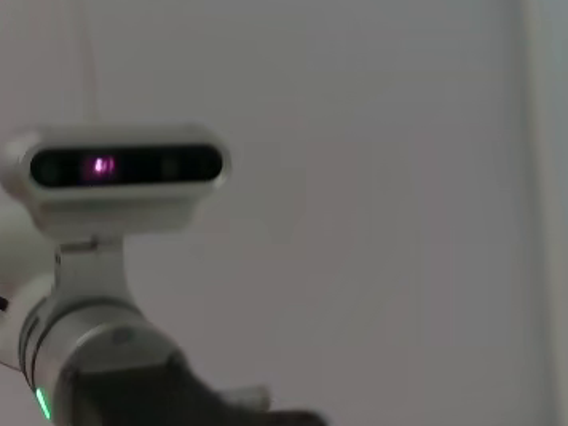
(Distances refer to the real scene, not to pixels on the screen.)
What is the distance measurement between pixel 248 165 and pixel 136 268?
118 mm

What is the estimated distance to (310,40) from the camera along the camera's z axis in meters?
0.750

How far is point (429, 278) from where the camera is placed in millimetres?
792

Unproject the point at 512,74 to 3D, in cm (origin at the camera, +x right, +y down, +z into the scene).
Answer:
(18.2, -11.1, 79.3)

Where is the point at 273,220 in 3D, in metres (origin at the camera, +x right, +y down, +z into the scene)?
(-0.008, 0.006, 0.757)

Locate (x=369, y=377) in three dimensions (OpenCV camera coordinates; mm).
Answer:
(69, 133, 788)

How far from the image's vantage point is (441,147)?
2.572 ft

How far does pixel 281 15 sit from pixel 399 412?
0.333 meters

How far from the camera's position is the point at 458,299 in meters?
0.799

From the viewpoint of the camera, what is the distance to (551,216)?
79.9 centimetres

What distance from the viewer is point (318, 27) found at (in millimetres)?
751

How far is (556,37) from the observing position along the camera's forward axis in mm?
763

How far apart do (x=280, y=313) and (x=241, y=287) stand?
38 millimetres

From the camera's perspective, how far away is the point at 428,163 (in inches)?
30.81

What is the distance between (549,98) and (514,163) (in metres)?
0.058

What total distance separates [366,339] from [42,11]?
0.358 metres

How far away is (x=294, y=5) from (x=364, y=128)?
0.361 ft

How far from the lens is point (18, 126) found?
0.705 m
